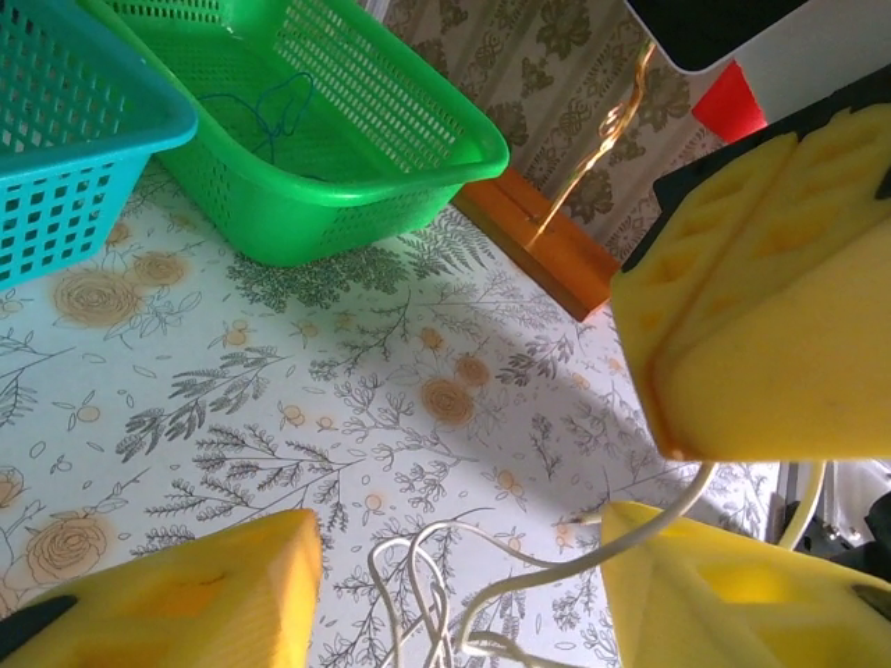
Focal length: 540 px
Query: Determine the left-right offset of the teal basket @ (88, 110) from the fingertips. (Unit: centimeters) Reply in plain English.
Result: Just about 20.4 cm left.
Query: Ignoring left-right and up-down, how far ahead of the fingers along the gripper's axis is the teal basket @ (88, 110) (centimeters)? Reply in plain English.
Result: Something like 25.2 cm.
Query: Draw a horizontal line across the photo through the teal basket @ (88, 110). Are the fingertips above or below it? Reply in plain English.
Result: In the photo, the fingertips are below the teal basket @ (88, 110).
